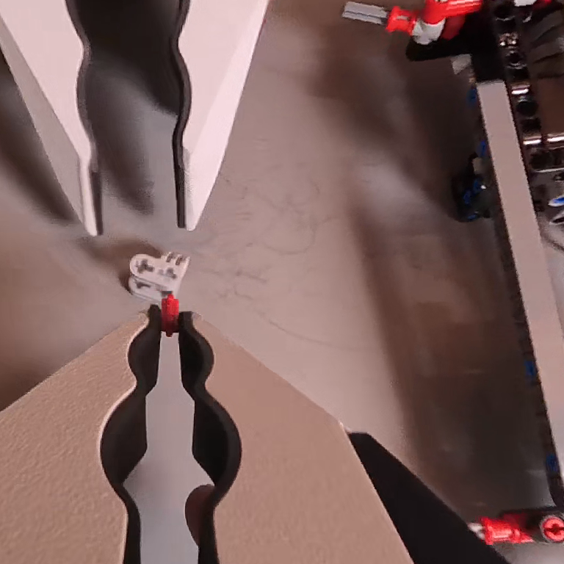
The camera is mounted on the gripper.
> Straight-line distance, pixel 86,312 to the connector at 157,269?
About 1.0 inches.
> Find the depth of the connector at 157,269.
About 7.1 inches.
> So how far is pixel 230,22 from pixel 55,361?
About 4.1 inches.
